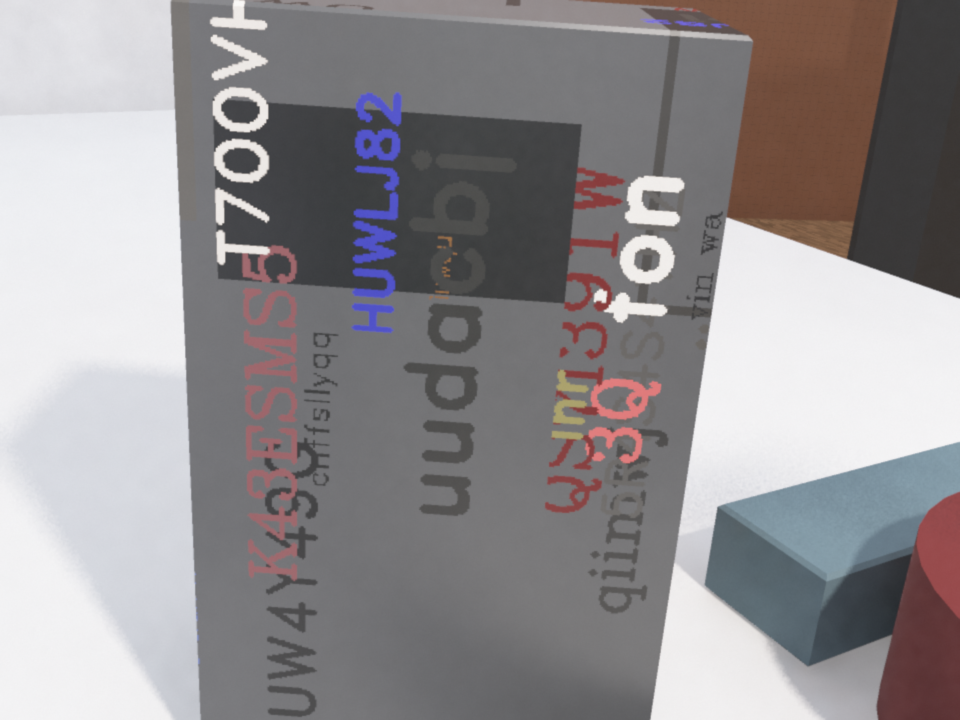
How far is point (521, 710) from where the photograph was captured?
9.25 inches

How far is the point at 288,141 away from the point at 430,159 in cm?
2.5

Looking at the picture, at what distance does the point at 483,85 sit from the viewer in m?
0.19

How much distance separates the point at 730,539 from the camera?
308 mm

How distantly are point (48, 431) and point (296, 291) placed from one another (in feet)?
0.74

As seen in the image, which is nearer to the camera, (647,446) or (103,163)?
(647,446)

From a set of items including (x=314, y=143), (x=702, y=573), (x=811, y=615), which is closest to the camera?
(x=314, y=143)

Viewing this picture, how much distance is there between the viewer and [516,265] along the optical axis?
19.8cm

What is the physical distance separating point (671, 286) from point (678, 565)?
15.7cm

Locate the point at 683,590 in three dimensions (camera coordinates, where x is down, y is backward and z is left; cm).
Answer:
(6.8, -32.0, -6.0)

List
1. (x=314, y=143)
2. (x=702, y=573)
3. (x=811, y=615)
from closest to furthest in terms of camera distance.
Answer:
(x=314, y=143) → (x=811, y=615) → (x=702, y=573)

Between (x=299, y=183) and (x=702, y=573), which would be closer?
(x=299, y=183)

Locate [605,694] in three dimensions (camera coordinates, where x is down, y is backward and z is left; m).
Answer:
(0.071, -0.232, -0.027)

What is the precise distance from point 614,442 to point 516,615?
0.145ft

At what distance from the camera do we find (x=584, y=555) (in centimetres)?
22.0

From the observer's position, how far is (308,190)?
0.19m

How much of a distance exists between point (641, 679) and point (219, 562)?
0.09 meters

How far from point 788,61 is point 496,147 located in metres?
3.59

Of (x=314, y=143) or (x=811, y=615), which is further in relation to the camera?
(x=811, y=615)

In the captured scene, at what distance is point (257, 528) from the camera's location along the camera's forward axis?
0.723ft

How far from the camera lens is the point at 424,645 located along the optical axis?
22.9 centimetres

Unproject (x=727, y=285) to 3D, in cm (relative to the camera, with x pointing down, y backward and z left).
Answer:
(-4.1, -60.3, -13.7)

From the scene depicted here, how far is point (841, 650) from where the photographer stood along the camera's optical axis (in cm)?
29.3
